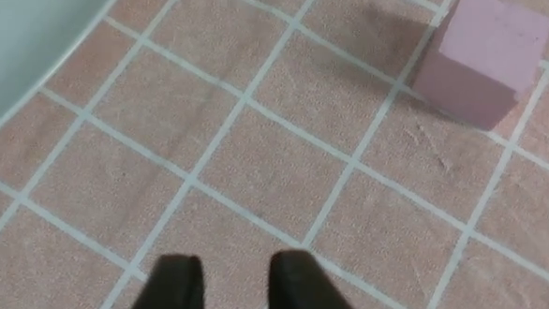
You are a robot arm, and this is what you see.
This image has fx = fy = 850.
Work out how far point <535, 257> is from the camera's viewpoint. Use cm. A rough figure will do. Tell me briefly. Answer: About 32 cm.
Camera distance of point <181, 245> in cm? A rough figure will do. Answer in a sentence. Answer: Point <181, 245> sits about 30 cm away.
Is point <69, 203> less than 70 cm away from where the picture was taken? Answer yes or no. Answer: yes
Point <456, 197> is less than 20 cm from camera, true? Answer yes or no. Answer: no
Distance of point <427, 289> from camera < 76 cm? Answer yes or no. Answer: yes
